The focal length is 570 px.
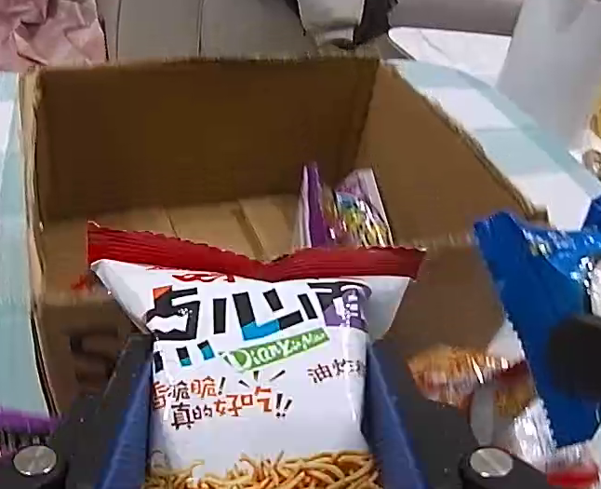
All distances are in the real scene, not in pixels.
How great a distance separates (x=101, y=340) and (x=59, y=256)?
0.16 m

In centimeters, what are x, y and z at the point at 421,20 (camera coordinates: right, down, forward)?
(36.3, -64.7, 156.3)

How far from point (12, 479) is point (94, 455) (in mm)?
13

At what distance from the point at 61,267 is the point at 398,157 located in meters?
0.23

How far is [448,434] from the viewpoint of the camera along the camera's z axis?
0.274ft

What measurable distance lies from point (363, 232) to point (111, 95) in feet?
0.56

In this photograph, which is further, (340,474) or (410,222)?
(410,222)

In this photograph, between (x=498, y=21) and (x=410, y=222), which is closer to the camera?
(x=410, y=222)

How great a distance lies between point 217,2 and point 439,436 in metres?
1.36

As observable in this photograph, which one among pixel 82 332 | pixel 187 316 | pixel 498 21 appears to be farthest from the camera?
pixel 498 21

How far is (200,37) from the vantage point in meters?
1.34

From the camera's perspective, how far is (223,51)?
1.37 metres

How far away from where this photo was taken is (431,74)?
64.1 cm

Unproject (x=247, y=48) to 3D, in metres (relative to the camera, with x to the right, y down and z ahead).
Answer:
(-0.131, -0.488, 1.371)

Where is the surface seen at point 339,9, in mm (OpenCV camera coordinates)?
(101, -576, 1330)

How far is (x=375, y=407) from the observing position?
100 mm

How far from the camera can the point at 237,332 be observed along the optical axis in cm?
11.0

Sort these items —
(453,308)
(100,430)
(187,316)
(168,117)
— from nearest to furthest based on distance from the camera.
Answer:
1. (100,430)
2. (187,316)
3. (453,308)
4. (168,117)

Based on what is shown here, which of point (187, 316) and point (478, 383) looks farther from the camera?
point (478, 383)

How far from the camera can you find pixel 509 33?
67.69 inches

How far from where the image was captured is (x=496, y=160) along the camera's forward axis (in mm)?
505

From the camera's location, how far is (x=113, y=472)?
74 millimetres

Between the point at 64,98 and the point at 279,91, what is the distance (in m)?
0.14
